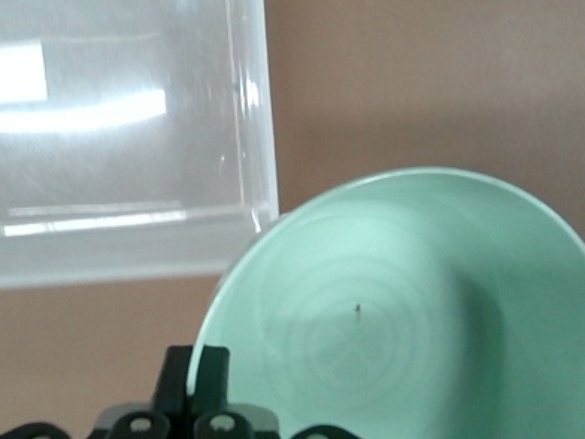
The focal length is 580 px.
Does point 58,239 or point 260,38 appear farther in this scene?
point 58,239

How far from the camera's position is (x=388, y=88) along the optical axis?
384mm

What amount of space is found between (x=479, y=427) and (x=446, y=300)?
0.130ft

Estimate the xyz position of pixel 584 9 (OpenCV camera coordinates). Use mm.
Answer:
(189, -137, 388)

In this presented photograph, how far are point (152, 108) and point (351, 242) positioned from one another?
0.229 meters

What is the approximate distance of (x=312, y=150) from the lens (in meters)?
0.386

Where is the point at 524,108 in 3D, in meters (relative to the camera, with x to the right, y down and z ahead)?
(0.152, -0.074, 0.395)

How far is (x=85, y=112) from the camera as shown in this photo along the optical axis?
365 mm

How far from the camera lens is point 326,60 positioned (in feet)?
1.235

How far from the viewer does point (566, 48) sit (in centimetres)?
39.1

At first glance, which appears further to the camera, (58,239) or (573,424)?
(58,239)

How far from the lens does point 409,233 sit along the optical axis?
0.187 meters

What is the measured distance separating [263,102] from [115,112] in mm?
128

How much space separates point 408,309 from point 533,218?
2.08 inches

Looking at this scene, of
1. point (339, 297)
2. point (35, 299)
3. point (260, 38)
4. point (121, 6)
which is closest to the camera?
point (339, 297)

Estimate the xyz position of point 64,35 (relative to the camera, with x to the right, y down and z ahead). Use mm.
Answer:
(-147, -120, 355)

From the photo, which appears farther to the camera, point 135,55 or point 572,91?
point 572,91

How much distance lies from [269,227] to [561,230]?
0.247 ft

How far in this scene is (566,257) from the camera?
0.161 m

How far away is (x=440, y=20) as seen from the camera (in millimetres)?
380

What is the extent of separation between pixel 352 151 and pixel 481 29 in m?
0.115

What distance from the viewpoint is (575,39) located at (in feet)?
1.282

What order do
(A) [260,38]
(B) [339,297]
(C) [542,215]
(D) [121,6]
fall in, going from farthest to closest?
(D) [121,6] > (A) [260,38] > (B) [339,297] > (C) [542,215]
